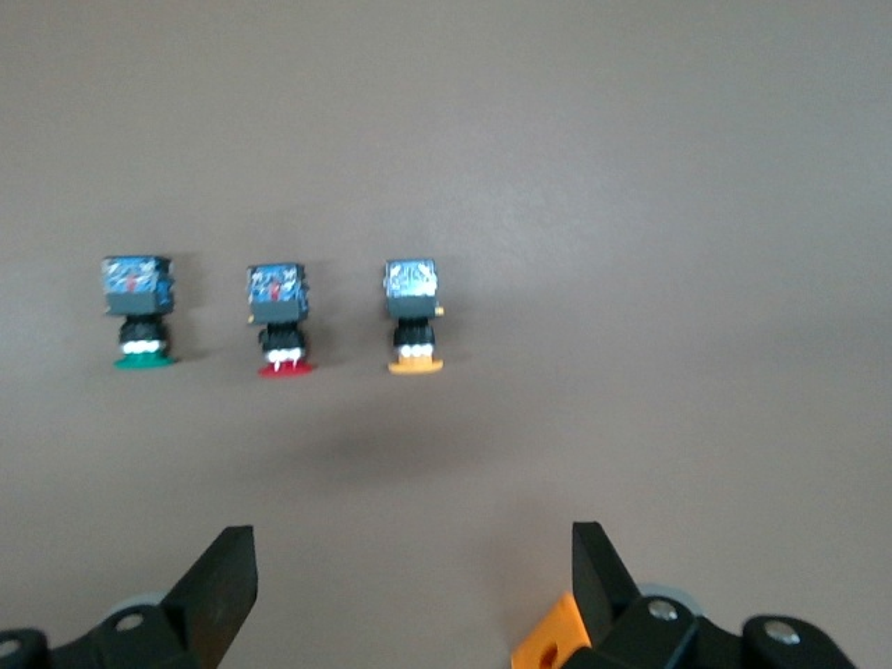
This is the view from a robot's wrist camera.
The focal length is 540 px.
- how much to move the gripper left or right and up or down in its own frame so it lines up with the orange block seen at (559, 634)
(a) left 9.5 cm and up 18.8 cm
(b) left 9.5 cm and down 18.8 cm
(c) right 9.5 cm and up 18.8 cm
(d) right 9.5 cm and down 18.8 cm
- d
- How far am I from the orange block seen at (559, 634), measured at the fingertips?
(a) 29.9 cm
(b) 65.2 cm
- a
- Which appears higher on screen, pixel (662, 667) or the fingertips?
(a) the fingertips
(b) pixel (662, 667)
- a
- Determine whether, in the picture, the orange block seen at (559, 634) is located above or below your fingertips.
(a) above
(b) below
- b
